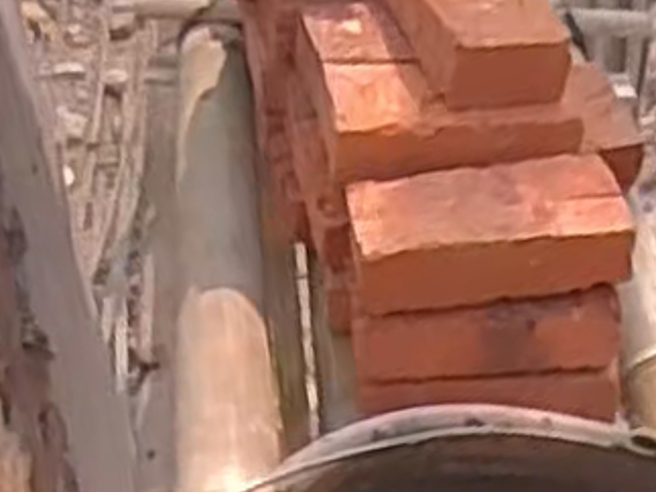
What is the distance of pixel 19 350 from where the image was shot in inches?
49.11

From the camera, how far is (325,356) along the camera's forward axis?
2.904 ft

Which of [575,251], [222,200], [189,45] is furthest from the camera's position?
[189,45]

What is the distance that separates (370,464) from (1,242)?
27.92 inches

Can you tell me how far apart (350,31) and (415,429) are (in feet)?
1.24

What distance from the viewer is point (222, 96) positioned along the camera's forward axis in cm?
103.1

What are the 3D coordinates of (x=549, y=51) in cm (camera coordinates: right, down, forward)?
(13.1, -11.5, 83.6)

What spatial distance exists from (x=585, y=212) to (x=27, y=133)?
646 millimetres

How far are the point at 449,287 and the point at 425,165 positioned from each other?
84 millimetres

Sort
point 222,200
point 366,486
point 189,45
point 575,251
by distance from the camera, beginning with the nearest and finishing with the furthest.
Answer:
point 366,486, point 575,251, point 222,200, point 189,45

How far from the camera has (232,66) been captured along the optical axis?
105.9 cm

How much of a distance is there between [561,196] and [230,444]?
0.23 meters

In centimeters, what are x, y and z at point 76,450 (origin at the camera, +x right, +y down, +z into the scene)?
(-25.2, 20.6, 144.1)

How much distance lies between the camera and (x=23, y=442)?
47.95 inches

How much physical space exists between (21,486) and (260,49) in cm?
44.4

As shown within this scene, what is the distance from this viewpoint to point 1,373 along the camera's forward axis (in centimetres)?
117.8

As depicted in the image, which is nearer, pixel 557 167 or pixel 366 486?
pixel 366 486

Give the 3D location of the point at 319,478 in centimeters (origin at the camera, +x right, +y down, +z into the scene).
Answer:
(-0.3, 9.2, 55.6)

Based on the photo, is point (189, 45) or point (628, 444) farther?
point (189, 45)

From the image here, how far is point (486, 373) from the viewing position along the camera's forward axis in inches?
30.91

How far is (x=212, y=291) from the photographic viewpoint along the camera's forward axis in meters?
0.87

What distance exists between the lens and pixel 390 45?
0.89m

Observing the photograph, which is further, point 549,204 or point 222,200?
point 222,200
